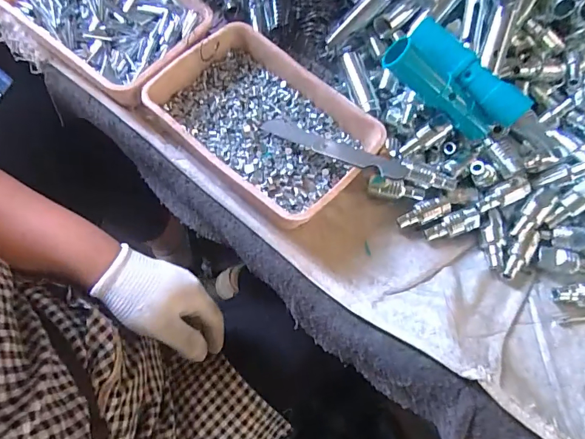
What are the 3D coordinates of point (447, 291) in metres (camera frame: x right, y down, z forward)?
(0.133, 0.062, 0.386)

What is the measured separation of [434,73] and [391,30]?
0.326ft

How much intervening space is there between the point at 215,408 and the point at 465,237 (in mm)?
296

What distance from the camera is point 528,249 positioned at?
409mm

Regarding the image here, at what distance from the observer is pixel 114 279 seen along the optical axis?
0.347 m

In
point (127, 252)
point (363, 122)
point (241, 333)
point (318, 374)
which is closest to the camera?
point (127, 252)

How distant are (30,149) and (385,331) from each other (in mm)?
780

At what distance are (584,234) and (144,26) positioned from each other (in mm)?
478

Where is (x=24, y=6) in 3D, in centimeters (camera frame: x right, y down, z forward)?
(-28.7, -22.8, 43.7)

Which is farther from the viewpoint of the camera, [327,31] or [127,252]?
[327,31]

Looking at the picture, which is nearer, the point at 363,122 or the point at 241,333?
the point at 363,122

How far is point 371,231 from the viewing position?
1.367 feet

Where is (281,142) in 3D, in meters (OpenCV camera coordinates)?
(-0.012, -0.076, 0.422)

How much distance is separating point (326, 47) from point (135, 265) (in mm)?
298

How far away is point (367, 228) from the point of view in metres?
0.418

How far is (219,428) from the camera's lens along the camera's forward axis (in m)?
0.425

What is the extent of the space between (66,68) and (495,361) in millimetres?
492

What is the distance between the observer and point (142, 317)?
350mm

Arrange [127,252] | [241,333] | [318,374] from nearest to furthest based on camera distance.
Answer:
[127,252] < [241,333] < [318,374]

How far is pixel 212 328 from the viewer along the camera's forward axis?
0.408m

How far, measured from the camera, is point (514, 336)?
395mm

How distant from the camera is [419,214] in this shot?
0.413 metres

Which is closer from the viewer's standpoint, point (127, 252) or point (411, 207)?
point (127, 252)
